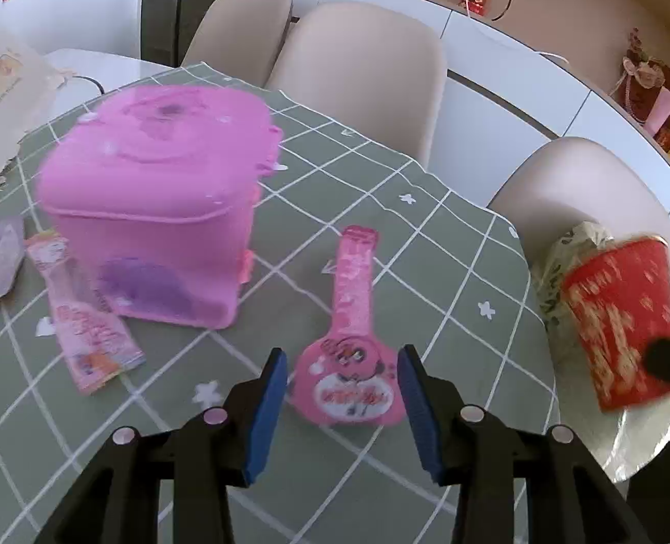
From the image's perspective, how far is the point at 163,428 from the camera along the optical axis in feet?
0.363

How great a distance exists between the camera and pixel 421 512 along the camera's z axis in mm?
111

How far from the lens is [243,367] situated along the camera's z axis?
5.41 inches

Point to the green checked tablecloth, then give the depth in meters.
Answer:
[395,491], 0.116 meters

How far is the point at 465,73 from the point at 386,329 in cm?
83.0

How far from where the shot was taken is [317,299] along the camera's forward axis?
0.169 m

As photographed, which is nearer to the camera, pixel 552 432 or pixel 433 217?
pixel 552 432

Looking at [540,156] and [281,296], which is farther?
[540,156]

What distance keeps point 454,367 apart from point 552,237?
0.206 metres

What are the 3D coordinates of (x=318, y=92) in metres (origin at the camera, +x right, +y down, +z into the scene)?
(-0.043, -0.439, 0.682)

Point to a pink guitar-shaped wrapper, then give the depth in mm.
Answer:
(351, 342), 136 mm

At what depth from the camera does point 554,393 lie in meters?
0.164

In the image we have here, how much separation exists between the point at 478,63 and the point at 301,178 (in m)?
0.749

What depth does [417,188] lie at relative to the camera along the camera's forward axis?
0.842ft

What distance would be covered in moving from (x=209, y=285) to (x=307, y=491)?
9.4cm

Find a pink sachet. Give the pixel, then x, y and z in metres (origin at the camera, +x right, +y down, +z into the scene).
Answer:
(86, 323), at (-0.123, 0.024, 0.119)

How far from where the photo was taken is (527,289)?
21.4 centimetres

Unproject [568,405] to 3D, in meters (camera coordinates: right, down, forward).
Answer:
(0.177, 0.100, 0.176)

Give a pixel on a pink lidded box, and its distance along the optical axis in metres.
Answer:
(158, 199), 0.074 metres

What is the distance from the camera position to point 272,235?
0.623ft

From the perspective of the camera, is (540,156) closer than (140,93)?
No
